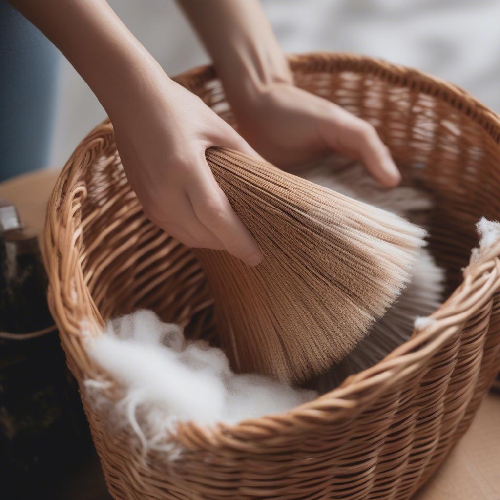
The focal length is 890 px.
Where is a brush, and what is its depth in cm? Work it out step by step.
Location: (302, 270)
Opposite edges: (294, 176), (310, 376)
Apparent size = √((310 - 294)² + (376 - 176)²) = 201 px
Real size ≈ 14.5 cm
Distance from the camera = focal length × real size / apparent size = 890 × 14.5 / 201 = 64.2 cm
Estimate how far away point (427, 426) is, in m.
0.634
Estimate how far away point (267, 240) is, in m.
0.644
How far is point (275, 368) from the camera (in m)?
0.692
